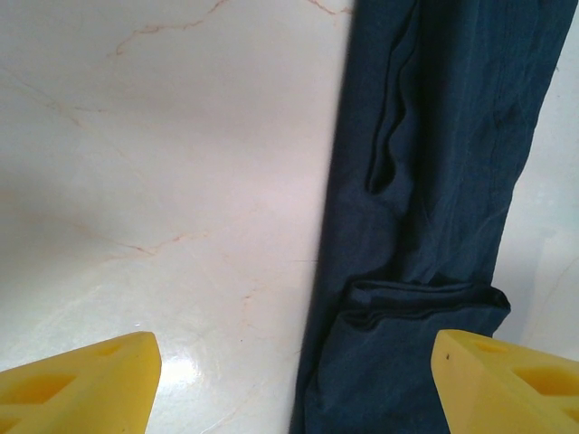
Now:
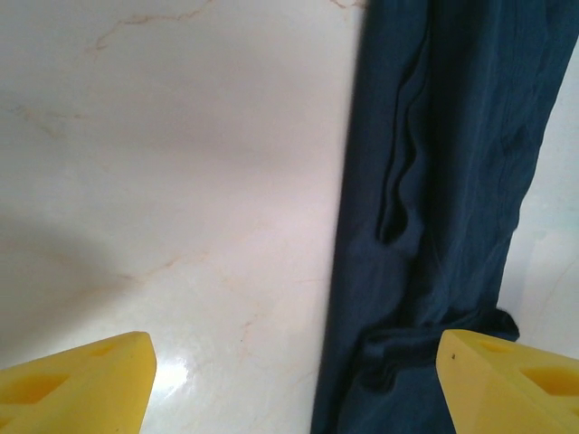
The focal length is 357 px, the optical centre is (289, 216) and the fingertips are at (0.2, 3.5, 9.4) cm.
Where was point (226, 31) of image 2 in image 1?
[226, 36]
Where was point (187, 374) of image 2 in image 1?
[192, 340]
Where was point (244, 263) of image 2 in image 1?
[243, 241]
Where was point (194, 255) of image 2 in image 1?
[198, 231]
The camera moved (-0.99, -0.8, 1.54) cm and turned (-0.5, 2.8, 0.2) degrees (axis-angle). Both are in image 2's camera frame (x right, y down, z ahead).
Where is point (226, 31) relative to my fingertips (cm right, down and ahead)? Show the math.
Match in image 1: (226, 36)
Lens distortion: small
Without the rotation = (226, 36) rotated by (0.5, -2.8, -0.2) degrees = (207, 31)
Shift in x = 207 − 226 = -19 px
Pixels from centre = 207 − 289 = -82 px
Depth = (focal length × move right − pixels from centre × move ahead) ÷ shift = (357 × (-0.99) − (-82) × 1.54) ÷ (-19) = (-353.43 − (-126.28)) ÷ (-19) = -227.15 ÷ (-19) = 12.0 cm
Right of the camera = (x − centre x) × depth ÷ focal length = (226 − 289) × 12.0 ÷ 357 = -2.1 cm
Down from the camera = (y − centre y) × depth ÷ focal length = (31 − 216) × 12.0 ÷ 357 = -6.2 cm
Offset = (right, down, depth) − fingertips = (-2.1, -6.2, 12.0) − (0.2, 3.5, 9.4) = (-2.3, -9.7, 2.6) cm
If I closed now, would that point be between the fingertips? no
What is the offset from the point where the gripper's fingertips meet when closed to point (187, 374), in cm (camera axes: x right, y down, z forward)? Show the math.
Match in image 1: (192, 340)
Lens distortion: small
Without the rotation = (192, 340) rotated by (0.5, -2.8, -0.2) degrees = (174, 339)
Shift in y = 339 − 374 = -35 px
Pixels from centre = 339 − 216 = 123 px
Depth = (focal length × move down − pixels from centre × move ahead) ÷ shift = (357 × (-0.8) − 123 × 1.54) ÷ (-35) = (-285.6 − 189.42) ÷ (-35) = -475.02 ÷ (-35) = 13.6 cm
Right of the camera = (x − centre x) × depth ÷ focal length = (187 − 289) × 13.6 ÷ 357 = -3.9 cm
Down from the camera = (y − centre y) × depth ÷ focal length = (374 − 216) × 13.6 ÷ 357 = 6.0 cm
Offset = (right, down, depth) − fingertips = (-3.9, 6.0, 13.6) − (0.2, 3.5, 9.4) = (-4.1, 2.5, 4.2) cm
If I closed now, would that point be between the fingertips? no
